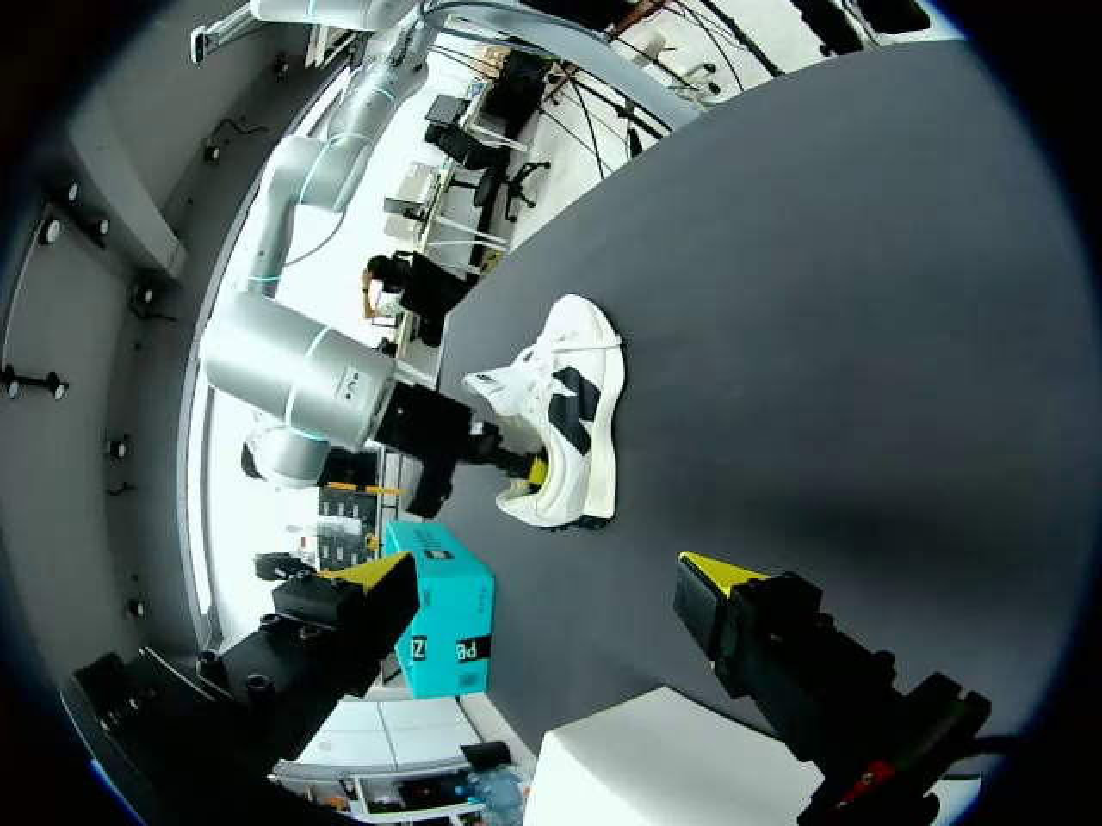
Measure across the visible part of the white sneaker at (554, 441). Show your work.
Physical span ≈ 21.5 cm
Opposite edges: (537, 338), (568, 523)
Span in the image = sqrt((568 - 537)^2 + (523 - 338)^2) = 188 px
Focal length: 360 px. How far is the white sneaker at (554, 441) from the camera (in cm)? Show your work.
Depth = focal length * physical span / span in the image = 360 * 21.5 / 188 = 41.2 cm
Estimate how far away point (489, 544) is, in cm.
66.6
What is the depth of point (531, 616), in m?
0.507
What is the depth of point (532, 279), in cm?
66.8
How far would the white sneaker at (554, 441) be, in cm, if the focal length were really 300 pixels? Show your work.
Depth = focal length * physical span / span in the image = 300 * 21.5 / 188 = 34.3 cm
